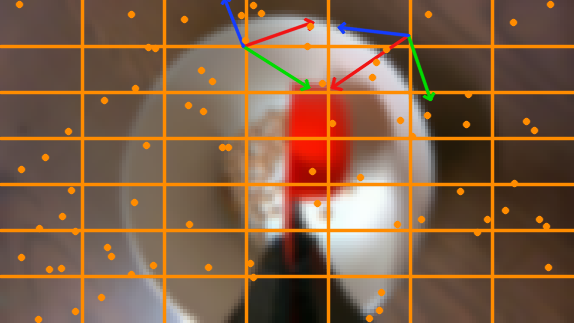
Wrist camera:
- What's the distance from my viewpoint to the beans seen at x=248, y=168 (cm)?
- 21.1 cm
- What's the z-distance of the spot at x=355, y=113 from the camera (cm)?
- 18.2 cm
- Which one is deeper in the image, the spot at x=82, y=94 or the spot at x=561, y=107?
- the spot at x=82, y=94
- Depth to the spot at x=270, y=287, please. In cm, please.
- 7.0 cm
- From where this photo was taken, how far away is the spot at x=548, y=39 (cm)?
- 21.0 cm
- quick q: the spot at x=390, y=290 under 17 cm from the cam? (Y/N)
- Y
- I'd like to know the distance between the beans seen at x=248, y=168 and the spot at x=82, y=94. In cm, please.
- 25.5 cm
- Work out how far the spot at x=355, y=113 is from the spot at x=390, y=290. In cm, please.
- 10.3 cm
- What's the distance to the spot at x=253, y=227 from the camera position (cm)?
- 20.7 cm
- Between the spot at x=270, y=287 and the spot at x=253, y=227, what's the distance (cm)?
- 13.9 cm
